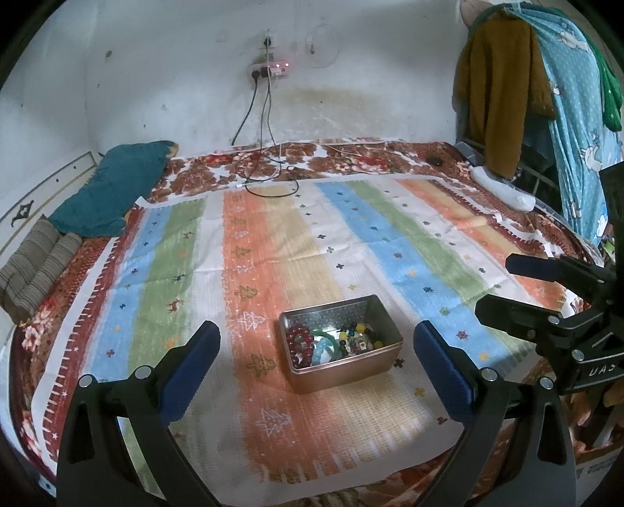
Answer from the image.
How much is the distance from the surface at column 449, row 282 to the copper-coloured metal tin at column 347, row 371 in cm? 31.3 centimetres
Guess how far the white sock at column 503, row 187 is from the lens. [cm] 84.2 centimetres
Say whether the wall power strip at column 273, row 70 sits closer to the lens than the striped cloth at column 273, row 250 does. No
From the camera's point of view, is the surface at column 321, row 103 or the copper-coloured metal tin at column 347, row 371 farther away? The surface at column 321, row 103
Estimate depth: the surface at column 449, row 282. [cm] 44.2 centimetres
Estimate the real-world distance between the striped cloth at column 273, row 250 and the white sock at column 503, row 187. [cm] 107.8 centimetres
